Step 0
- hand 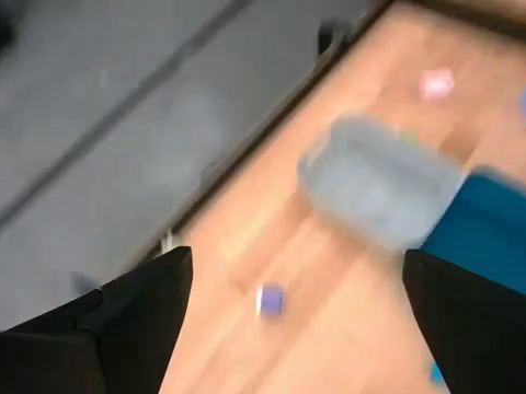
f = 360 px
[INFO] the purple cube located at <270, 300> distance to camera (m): 0.49
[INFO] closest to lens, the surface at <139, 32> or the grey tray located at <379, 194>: grey tray located at <379, 194>
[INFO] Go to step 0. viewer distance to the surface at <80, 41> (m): 2.14
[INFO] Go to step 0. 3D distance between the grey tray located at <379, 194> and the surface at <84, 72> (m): 2.02
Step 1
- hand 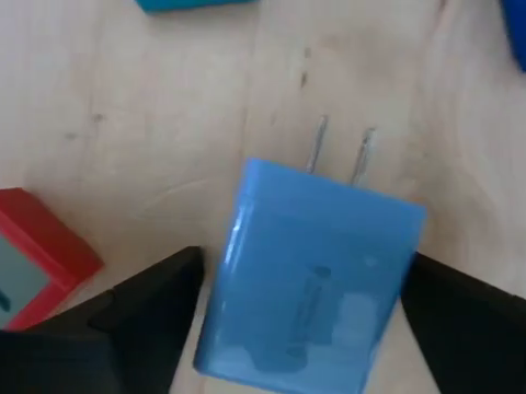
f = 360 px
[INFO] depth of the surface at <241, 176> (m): 0.11
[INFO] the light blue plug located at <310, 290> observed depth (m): 0.08
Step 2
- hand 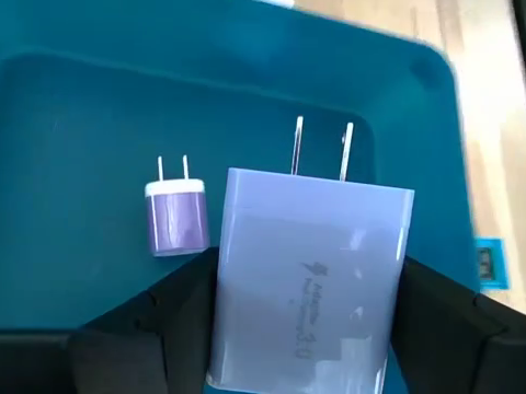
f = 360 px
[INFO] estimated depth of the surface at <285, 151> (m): 0.23
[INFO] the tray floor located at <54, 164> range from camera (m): 0.19
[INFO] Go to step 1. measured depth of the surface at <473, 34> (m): 0.10
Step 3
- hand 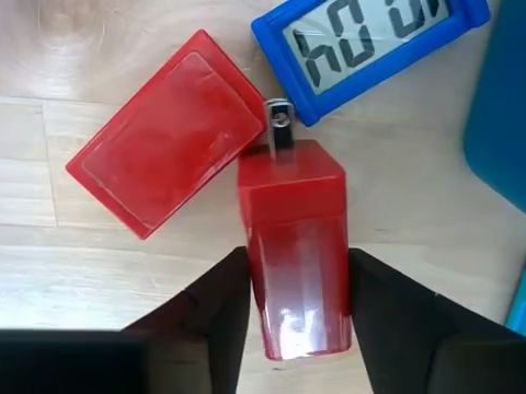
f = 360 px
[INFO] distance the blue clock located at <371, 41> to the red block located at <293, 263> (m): 0.07
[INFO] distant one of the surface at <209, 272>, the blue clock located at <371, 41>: blue clock located at <371, 41>
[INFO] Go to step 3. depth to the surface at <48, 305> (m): 0.15
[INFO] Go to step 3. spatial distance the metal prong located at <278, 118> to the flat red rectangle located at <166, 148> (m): 0.04
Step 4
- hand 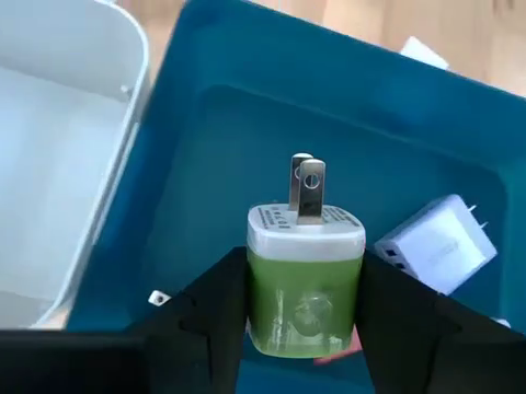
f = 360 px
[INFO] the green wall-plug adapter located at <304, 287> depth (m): 0.08
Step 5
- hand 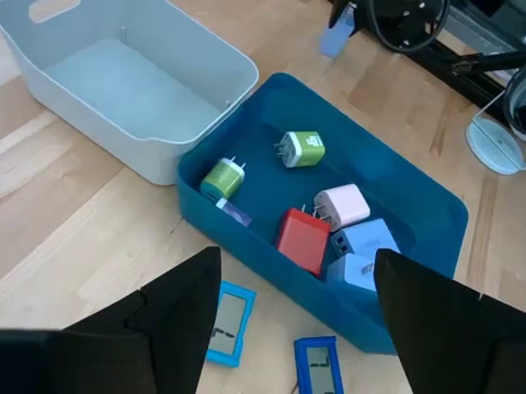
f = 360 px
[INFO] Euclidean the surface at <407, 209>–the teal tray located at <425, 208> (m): 0.02
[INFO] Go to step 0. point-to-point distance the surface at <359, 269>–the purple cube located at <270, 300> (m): 0.13
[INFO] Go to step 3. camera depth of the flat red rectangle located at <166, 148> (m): 0.11
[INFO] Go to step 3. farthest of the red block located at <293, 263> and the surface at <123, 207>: surface at <123, 207>
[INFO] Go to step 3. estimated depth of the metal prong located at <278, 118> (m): 0.11
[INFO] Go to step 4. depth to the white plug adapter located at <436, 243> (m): 0.21
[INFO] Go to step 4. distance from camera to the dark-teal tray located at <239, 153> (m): 0.23
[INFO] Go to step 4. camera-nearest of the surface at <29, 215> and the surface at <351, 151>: surface at <29, 215>
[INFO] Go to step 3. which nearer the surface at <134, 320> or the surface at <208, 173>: surface at <208, 173>
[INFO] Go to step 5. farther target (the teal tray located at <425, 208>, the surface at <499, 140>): surface at <499, 140>
